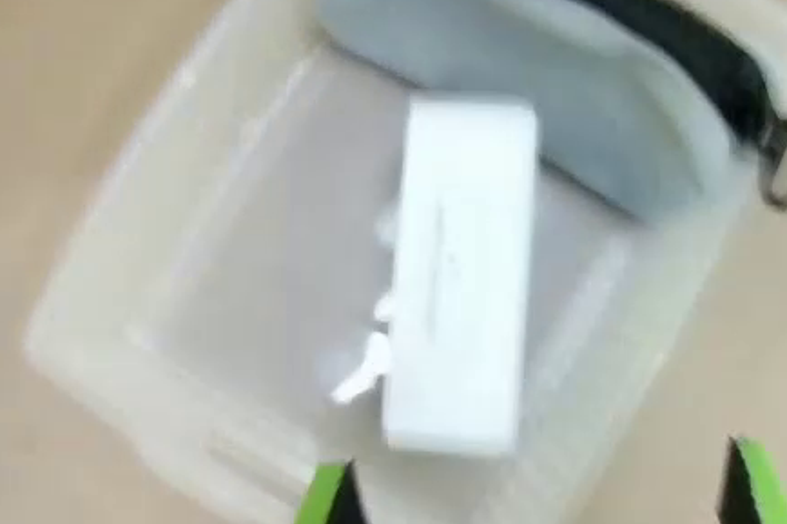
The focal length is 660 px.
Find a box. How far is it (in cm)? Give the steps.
Pixel: (459, 274)
Endpoints: (422, 453), (452, 97)
Size in pixels = sqrt((452 - 422)**2 + (453 - 97)**2) = 357 px
Physical size ~ 13.3 cm
Depth = focal length * physical size / size in pixels = 660 * 13.3 / 357 = 24.6 cm
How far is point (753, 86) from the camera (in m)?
0.227
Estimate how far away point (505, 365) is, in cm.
23.9
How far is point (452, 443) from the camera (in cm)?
23.6
